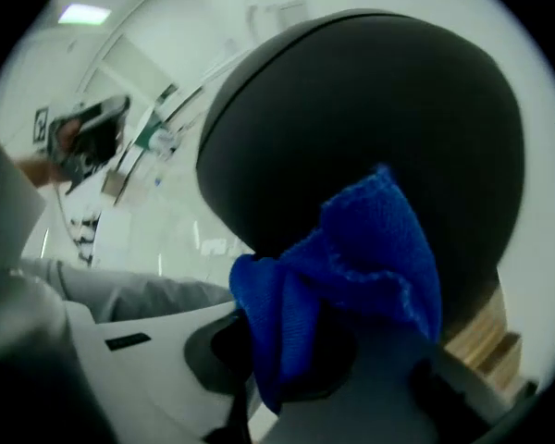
The z-distance from the camera to the spot at pixel [151, 254] is 49 inches.
The z-distance from the camera to the spot at pixel [215, 244] is 35 inches.
The z-distance from the camera to the spot at pixel [213, 218] is 38 inches.
The z-distance from the camera to the spot at pixel [266, 302] is 3 inches.
The z-distance from the camera to the spot at pixel [161, 265] is 44 inches.
The z-distance from the camera to the spot at pixel [156, 197] is 60 inches.
The spot at pixel [163, 189] lies at roughly 59 inches from the camera.
